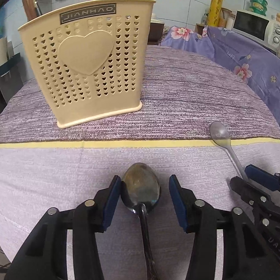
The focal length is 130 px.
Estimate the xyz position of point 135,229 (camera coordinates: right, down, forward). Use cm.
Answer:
(-0.5, 7.9, 9.8)

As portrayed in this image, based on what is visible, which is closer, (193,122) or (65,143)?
(65,143)

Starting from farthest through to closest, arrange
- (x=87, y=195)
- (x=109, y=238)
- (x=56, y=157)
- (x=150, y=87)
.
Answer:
1. (x=150, y=87)
2. (x=56, y=157)
3. (x=87, y=195)
4. (x=109, y=238)

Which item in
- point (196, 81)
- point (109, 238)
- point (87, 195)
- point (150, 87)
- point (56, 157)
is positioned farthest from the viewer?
point (196, 81)

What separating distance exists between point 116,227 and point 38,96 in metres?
0.311

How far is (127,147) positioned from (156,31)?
72.5cm

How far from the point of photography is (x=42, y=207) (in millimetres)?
100

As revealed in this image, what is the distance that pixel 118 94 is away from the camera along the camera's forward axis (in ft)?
0.532

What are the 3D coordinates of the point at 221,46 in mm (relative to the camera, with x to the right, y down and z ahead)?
(573, -681, 632)

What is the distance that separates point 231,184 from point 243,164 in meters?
0.050

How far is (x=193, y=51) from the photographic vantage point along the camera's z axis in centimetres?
61.0

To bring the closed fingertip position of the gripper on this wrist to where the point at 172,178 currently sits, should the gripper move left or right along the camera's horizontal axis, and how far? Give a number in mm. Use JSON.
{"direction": "right", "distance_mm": 22}

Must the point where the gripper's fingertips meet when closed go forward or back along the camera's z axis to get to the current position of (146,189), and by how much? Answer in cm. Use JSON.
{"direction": "back", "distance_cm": 2.3}

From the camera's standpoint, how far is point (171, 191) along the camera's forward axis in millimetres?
103

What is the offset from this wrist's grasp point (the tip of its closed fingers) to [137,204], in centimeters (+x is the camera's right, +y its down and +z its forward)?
(-0.7, 1.3, -3.0)

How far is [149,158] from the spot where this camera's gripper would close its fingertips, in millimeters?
25

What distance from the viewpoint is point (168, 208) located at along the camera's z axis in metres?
0.111

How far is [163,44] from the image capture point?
23.90 inches

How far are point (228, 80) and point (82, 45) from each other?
0.406 meters

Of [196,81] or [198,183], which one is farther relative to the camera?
[196,81]

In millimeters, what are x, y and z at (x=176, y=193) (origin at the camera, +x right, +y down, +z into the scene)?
(27, 39, 90)

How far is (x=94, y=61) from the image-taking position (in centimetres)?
11.4

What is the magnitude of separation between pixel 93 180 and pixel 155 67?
0.307 m

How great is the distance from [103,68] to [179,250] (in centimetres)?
20.1

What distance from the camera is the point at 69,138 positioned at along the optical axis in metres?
0.158

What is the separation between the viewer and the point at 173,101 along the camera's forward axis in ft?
0.693

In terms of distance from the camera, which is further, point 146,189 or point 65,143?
point 65,143
